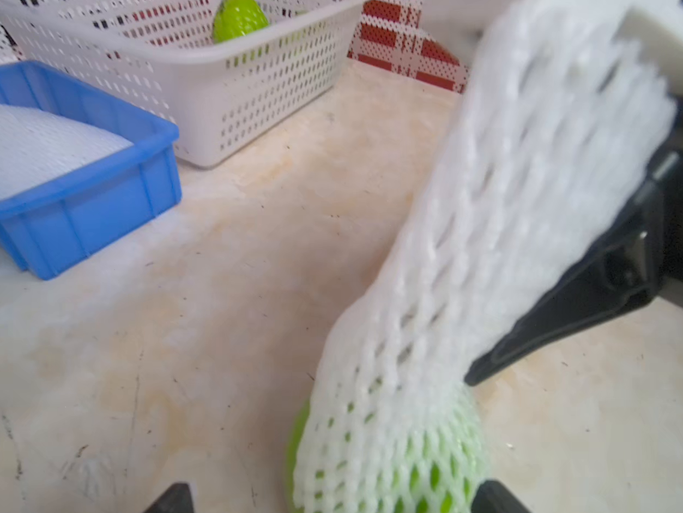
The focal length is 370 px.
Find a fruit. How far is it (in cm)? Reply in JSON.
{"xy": [237, 17], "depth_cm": 46.1}
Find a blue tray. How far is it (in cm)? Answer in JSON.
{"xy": [63, 219], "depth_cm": 23.5}
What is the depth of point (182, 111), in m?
0.292
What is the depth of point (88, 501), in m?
0.166
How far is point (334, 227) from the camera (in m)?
0.312
